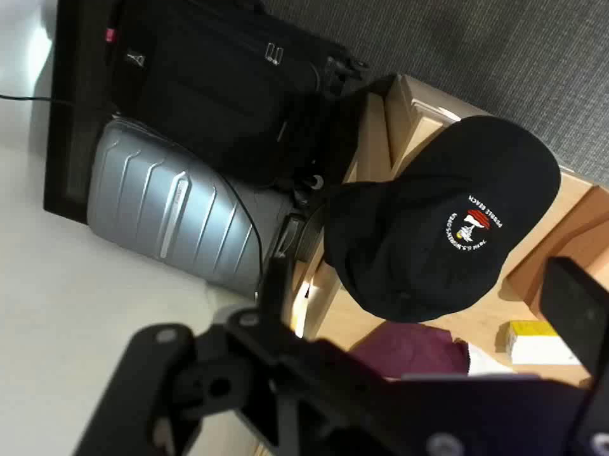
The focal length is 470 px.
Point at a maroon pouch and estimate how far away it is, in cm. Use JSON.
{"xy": [412, 351], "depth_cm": 63.9}
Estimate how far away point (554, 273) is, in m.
0.154
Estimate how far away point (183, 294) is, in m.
1.307
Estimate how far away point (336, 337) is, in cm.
68.0
